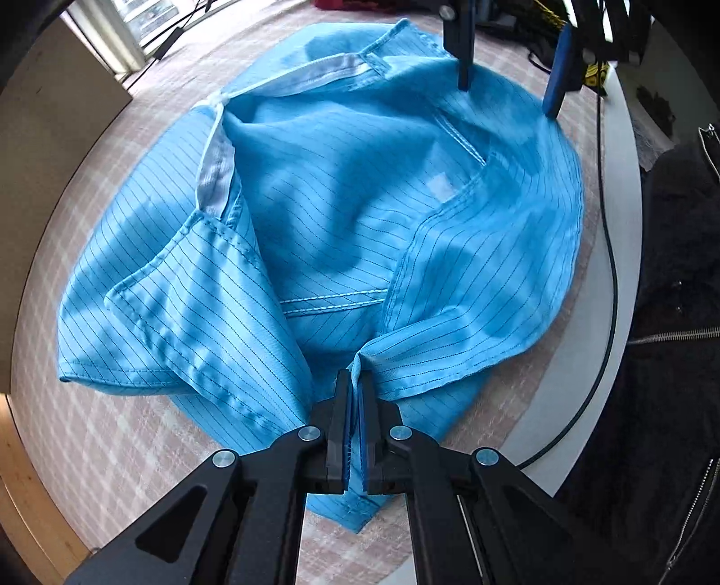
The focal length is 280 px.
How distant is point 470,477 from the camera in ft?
0.198

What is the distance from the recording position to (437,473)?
0.194 ft

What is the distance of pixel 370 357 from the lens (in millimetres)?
122

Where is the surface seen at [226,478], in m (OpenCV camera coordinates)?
(-0.033, 0.045, 0.055)

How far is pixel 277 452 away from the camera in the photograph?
69 mm

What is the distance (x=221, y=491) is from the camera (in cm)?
5.0

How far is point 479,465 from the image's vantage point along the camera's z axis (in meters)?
0.061

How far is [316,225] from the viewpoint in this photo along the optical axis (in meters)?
0.145

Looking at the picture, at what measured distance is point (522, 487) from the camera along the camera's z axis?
50 mm

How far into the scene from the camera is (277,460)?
65 mm

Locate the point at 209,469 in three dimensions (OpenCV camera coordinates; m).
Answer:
(-0.039, 0.044, 0.057)

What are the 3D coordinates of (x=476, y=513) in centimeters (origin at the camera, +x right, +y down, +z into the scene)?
(3.0, 5.3, 5.0)
